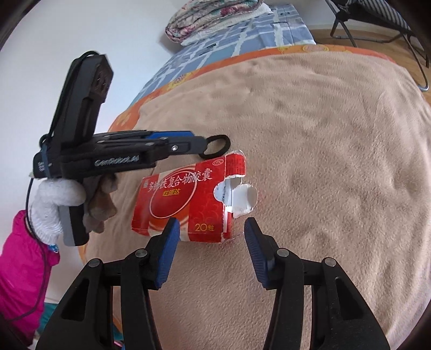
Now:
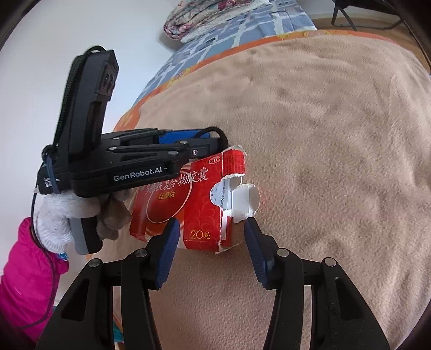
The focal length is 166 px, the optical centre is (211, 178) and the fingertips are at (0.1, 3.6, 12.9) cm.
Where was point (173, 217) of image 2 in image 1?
[177, 213]
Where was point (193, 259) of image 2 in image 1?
[195, 251]
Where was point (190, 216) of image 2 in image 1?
[195, 211]
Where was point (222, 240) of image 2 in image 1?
[224, 232]
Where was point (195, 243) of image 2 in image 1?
[199, 235]
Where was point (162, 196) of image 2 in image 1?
[167, 193]
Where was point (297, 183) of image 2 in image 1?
[289, 184]
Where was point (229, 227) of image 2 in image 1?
[229, 222]
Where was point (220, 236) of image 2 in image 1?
[223, 228]
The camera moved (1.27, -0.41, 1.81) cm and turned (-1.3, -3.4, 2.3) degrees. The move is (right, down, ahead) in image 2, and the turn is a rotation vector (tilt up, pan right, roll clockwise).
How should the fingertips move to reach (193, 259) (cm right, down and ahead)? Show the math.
Same point in image 1: (195, 251)
Lens distortion: small
Corrected for the turn = (195, 251) rotated by (1.3, 3.4, -2.3) degrees = (208, 247)
Disparity in x = 208 - 193 = 15 px
Pixels from centre = 208 - 211 = -3 px
Depth = (focal length * move right - pixels from centre * move ahead) / disparity = (166 * 1.27 - (-3) * 1.81) / 15 = (210.82 - (-5.43)) / 15 = 216.25 / 15 = 14.4 cm
Right of the camera ≈ -1.7 cm
Down from the camera ≈ 7.6 cm
From the fingertips = (right, down, depth) - fingertips = (-1.7, 7.6, 14.4) - (0.1, 3.6, 12.9) = (-1.8, 4.0, 1.5) cm
If I closed now, would that point be between the fingertips? no
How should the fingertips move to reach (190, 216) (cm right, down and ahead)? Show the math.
Same point in image 1: (195, 211)
Lens distortion: small
Corrected for the turn = (195, 211) rotated by (1.3, 3.4, -2.3) degrees = (206, 207)
Disparity in x = 206 - 190 = 16 px
Pixels from centre = 206 - 211 = -5 px
Depth = (focal length * move right - pixels from centre * move ahead) / disparity = (166 * 1.27 - (-5) * 1.81) / 16 = (210.82 - (-9.05)) / 16 = 219.87 / 16 = 13.7 cm
Right of the camera = (x - centre x) * depth / focal length = (190 - 211) * 13.7 / 166 = -1.7 cm
Down from the camera = (y - centre y) * depth / focal length = (216 - 178) * 13.7 / 166 = 3.1 cm
From the fingertips = (right, down, depth) - fingertips = (-1.7, 3.1, 13.7) - (0.1, 3.6, 12.9) = (-1.8, -0.5, 0.8) cm
If I closed now, would that point be between the fingertips? maybe
